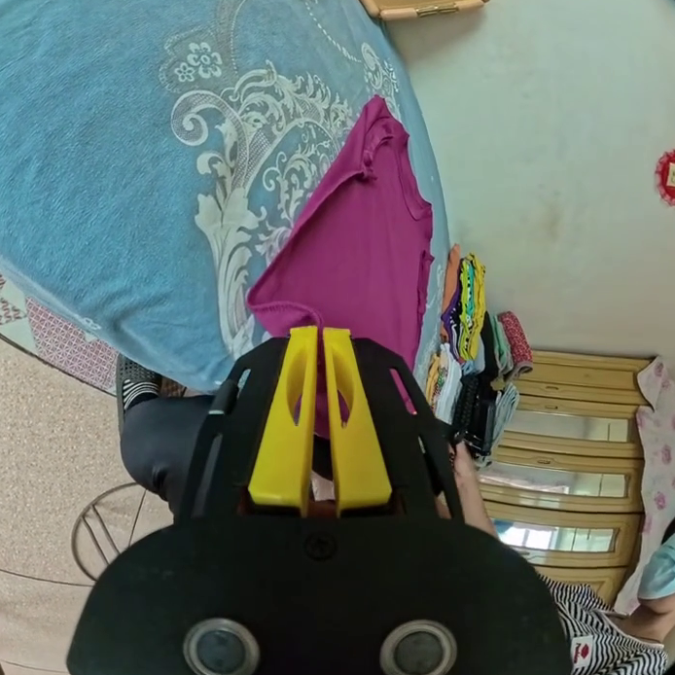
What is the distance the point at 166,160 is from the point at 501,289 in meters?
2.046

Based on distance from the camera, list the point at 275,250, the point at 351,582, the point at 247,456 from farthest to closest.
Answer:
the point at 275,250
the point at 247,456
the point at 351,582

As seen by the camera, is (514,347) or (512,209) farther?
(514,347)

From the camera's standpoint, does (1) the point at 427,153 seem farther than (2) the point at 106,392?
Yes

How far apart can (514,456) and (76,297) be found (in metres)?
2.608

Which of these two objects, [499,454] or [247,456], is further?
[499,454]

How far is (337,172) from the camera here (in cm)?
40.5

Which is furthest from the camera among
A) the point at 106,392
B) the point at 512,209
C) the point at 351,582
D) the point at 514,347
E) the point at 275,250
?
the point at 514,347

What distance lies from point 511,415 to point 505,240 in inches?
40.18

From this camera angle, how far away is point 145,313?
19.0 centimetres

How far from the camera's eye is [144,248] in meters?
0.168

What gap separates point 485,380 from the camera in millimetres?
1690

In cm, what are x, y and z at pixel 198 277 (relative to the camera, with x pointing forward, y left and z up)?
(21.0, 11.7, 5.1)

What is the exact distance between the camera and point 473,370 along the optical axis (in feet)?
5.669

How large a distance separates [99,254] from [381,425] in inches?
8.29

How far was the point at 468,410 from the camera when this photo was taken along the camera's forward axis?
153.9 cm

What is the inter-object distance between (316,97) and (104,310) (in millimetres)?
437

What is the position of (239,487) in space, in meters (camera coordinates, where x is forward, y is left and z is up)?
(0.060, 0.024, -0.038)

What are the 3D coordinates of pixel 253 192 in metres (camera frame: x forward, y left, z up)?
(0.266, 0.090, 0.160)

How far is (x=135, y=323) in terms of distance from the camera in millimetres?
195

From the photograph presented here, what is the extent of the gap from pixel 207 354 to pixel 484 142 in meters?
1.368

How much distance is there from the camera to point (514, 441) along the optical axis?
194.0 cm

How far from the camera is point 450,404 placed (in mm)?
1329
